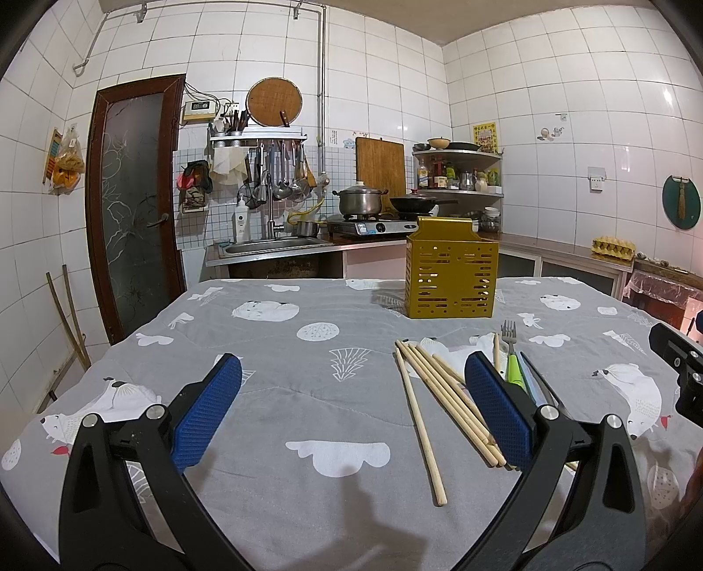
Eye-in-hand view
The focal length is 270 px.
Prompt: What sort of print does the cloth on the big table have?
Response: The grey cloth is printed with white animal and cloud-like shapes.

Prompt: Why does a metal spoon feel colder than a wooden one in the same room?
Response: Metal conducts heat away from your hand faster than wood does.

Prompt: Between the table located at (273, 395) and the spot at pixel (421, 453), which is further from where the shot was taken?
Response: The table located at (273, 395).

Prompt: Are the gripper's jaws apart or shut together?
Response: Apart, it's open

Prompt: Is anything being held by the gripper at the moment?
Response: No, it's holding nothing

